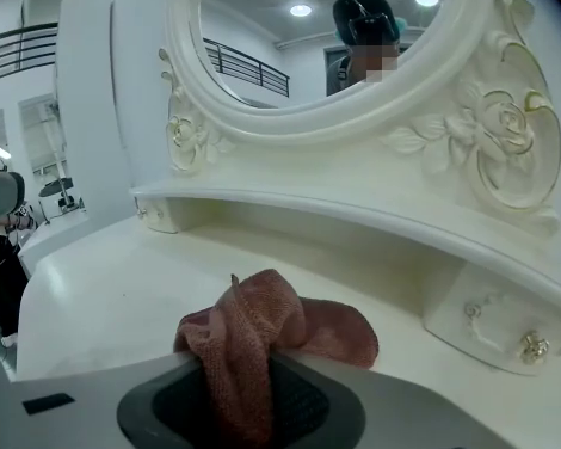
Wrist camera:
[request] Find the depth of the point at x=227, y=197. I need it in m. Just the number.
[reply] 0.198
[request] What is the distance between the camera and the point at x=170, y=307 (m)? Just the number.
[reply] 0.147
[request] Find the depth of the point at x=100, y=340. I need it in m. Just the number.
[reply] 0.094
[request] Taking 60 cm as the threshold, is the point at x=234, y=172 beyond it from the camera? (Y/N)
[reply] N
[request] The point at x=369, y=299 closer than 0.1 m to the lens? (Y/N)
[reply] N
